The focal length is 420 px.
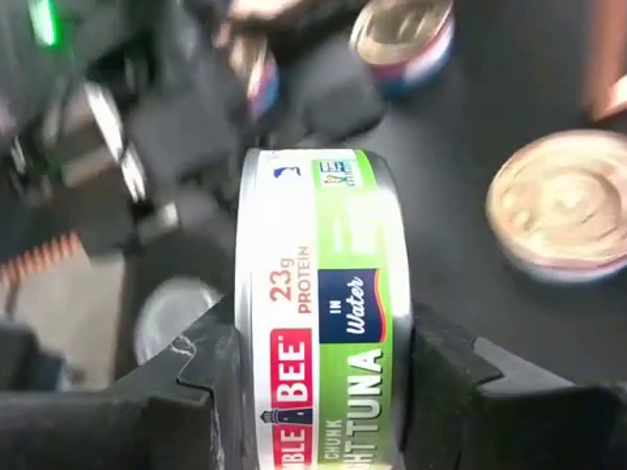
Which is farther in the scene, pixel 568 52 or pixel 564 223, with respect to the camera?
pixel 568 52

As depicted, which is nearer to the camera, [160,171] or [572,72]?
[160,171]

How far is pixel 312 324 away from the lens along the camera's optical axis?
7.8cm

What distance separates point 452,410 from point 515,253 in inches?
8.69

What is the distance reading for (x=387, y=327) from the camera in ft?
0.263

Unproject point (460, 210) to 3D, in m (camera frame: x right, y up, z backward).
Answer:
(0.112, 0.019, -0.336)

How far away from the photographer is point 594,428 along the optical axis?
43 mm

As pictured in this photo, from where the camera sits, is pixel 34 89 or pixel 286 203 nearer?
pixel 286 203

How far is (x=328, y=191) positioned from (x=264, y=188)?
1.3cm

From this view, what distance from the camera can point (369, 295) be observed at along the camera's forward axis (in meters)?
0.080

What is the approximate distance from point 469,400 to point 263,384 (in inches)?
1.41

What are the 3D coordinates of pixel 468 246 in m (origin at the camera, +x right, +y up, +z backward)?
(0.112, -0.008, -0.320)

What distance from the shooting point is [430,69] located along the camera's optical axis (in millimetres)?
395

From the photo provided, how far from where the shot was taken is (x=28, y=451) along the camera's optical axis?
0.033 metres

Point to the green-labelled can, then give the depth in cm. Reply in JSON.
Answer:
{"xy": [315, 341], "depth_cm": 7.8}

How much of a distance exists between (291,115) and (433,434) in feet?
1.393

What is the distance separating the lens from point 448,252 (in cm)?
32.4

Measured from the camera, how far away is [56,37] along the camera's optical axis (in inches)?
7.56
